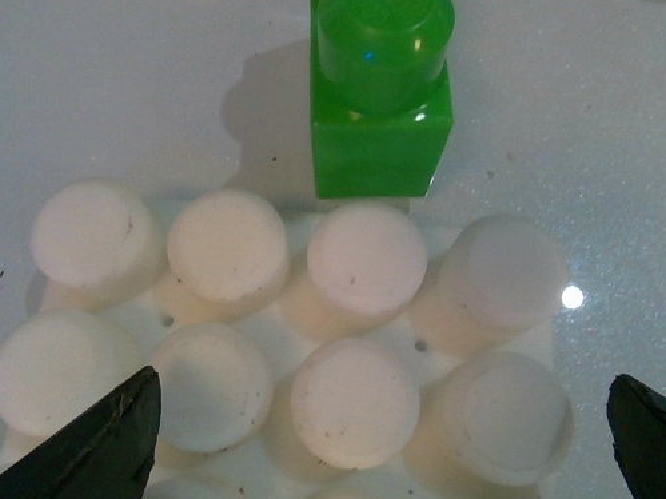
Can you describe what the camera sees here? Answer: A pale, studded building brick fills the lower part of the view, with a small bright green brick just behind it. Both rest on a light grey, speckled surface. The dark tips of a gripper show at the lower left and right edges.
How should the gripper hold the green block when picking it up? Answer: Gently, by its opposite flat sides
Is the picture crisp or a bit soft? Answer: A bit soft and grainy
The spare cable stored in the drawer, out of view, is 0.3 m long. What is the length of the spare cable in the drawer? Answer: 0.3 m
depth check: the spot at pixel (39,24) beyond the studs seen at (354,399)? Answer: yep
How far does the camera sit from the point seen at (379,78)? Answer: ~4.4 inches
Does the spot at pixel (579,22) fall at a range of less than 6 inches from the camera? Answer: nope
